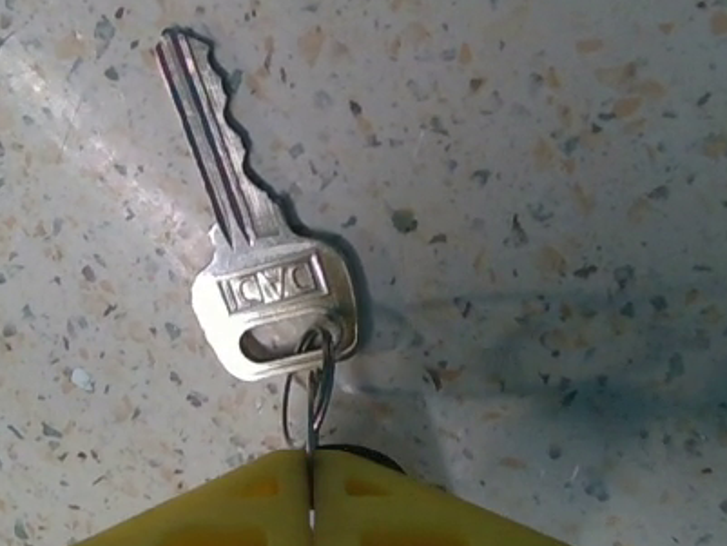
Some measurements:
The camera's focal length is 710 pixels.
Guess how far the spot at (289, 365) is from the lens. 11.0 centimetres
The spot at (269, 294) — depth? 10.8 centimetres
I'm trying to figure out if the spot at (193, 536) or the spot at (379, 461) is closer to the camera. Which? the spot at (193, 536)
From this vantage point, how far off is the spot at (513, 458)? 11.1 centimetres
Between the spot at (243, 35) and the spot at (269, 294), what's the distance? 3.8 centimetres
Tell me how far into the scene the spot at (243, 35) sits, measured from the camera. 9.5 centimetres
Estimate the distance from the camera to the spot at (300, 345). 10.9 centimetres
Between the spot at (513, 458) and the spot at (379, 461), what's the distance? 2.0 centimetres
